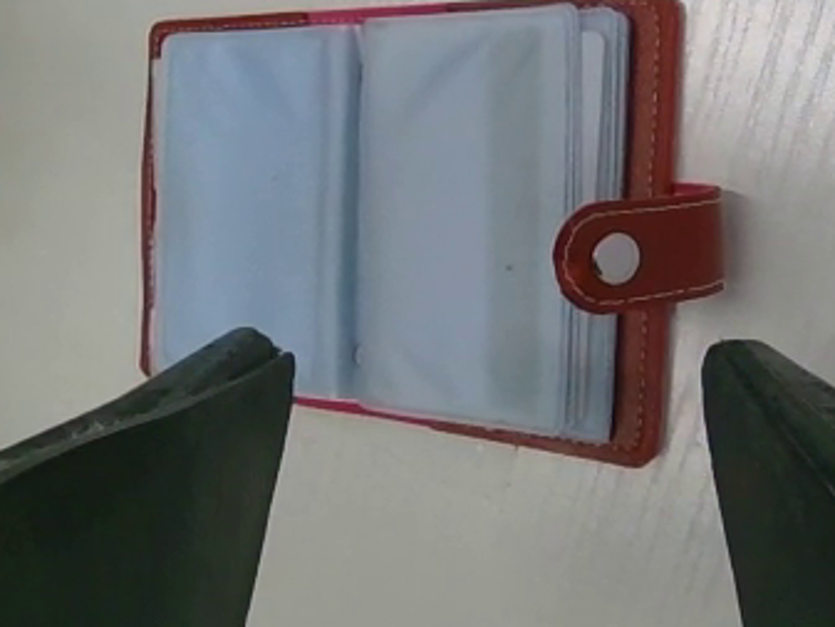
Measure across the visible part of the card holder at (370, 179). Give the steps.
Actual size: about 10.0 cm
Opposite edges: (432, 8), (432, 425)
Size in the image = 425 - 8 = 417 px
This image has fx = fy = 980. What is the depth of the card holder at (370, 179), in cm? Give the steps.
Distance = focal length * actual size / size in the image = 980 * 10.0 / 417 = 23.5 cm
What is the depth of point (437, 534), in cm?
24.4
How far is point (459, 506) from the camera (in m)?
0.241
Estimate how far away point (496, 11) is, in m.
0.227
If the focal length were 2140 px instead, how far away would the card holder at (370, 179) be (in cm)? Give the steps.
Distance = focal length * actual size / size in the image = 2140 * 10.0 / 417 = 51.3 cm
